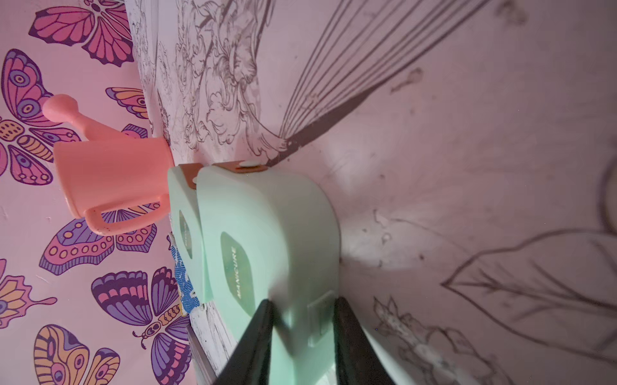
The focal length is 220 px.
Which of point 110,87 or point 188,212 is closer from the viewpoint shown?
point 188,212

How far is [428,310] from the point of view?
0.071 meters

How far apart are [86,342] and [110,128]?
42.0 centimetres

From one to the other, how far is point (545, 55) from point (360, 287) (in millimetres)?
83

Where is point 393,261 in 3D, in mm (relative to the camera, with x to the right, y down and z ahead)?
(32, 24, 77)

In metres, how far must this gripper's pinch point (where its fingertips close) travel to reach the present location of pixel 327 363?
0.028

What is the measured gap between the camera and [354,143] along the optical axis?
0.266ft

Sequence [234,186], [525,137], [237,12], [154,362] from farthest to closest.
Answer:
[154,362] > [237,12] > [234,186] > [525,137]

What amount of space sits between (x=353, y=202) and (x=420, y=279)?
3.3 cm

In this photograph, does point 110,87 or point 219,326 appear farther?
point 110,87

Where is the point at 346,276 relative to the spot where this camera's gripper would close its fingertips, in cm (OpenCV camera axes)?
(1.8, -1.4, 0.1)

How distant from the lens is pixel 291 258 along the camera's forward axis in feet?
0.265

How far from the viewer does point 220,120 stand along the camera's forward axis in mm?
169

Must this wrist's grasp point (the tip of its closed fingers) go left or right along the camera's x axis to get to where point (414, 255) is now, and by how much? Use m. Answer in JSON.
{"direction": "right", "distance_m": 0.036}

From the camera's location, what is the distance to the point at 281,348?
9.4 centimetres

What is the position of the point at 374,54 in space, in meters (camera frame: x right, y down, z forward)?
(0.023, -0.040, 0.070)

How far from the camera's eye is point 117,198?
292mm

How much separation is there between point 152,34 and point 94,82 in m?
0.267

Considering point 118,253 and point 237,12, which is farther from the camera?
point 118,253

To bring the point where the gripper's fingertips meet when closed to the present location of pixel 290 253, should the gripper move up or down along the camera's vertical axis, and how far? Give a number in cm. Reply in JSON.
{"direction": "up", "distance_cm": 2.8}

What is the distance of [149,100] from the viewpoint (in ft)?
1.260

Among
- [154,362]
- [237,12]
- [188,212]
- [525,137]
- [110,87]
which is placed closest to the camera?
[525,137]

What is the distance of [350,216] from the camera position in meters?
0.089

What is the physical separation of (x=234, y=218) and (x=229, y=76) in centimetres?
9.3

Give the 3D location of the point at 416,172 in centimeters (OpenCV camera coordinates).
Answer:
(3.4, -0.5, 6.6)

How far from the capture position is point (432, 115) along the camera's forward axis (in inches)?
2.38

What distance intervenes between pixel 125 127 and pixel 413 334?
602 millimetres
